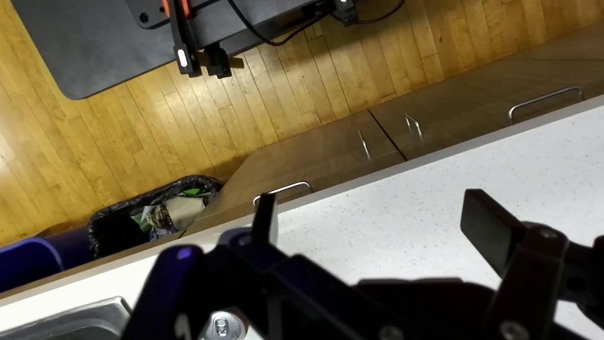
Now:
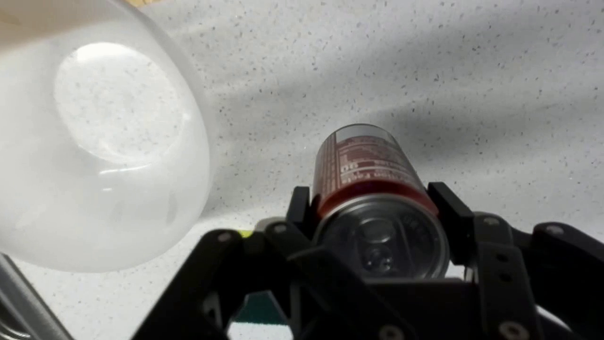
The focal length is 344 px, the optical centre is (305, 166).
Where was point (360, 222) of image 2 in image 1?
out of view
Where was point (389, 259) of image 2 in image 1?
out of view
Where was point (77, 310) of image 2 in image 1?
out of view
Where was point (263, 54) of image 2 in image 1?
[320, 240]
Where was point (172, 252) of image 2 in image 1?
out of view
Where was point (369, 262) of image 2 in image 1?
out of view
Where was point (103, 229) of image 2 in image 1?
out of view
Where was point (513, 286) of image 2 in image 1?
on the gripper
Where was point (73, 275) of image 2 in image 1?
out of view
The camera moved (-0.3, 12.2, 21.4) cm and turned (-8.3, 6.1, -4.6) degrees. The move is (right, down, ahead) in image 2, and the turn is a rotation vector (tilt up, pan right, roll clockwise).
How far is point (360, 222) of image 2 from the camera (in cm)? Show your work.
Same point in image 1: out of view, so can't triangulate
Depth: about 13.4 cm
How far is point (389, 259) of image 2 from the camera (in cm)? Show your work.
Same point in image 1: out of view, so can't triangulate
Depth: about 13.8 cm
